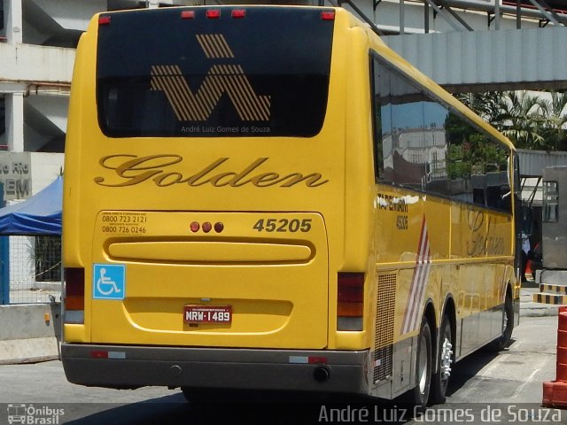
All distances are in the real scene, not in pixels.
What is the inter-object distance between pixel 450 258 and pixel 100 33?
514cm

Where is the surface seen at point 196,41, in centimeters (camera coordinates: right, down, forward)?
(-73, -143, 920)

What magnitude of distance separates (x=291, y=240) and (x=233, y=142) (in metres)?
0.93

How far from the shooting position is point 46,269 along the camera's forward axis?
843 inches

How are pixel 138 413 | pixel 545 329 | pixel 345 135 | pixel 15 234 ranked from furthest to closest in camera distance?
1. pixel 545 329
2. pixel 15 234
3. pixel 138 413
4. pixel 345 135

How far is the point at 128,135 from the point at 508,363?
28.7ft

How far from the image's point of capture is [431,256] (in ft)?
37.5

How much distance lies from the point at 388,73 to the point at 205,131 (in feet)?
6.36

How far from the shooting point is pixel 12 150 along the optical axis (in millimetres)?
38969

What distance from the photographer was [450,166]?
1270 centimetres

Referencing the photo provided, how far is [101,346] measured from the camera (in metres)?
9.09

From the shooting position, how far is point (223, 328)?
8969 mm

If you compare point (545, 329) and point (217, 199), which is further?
point (545, 329)

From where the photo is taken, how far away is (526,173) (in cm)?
4075

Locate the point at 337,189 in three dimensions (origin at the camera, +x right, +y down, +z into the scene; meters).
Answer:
(0.44, -0.18, 8.88)

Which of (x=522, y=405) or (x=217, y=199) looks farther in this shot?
(x=522, y=405)

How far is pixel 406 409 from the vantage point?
1135 centimetres

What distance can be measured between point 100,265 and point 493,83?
855 inches

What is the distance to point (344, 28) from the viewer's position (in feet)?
29.6

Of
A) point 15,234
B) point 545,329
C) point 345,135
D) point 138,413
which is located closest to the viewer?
point 345,135

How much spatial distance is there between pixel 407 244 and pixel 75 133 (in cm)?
323

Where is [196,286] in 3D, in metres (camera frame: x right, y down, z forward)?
(-0.71, 0.60, 9.00)
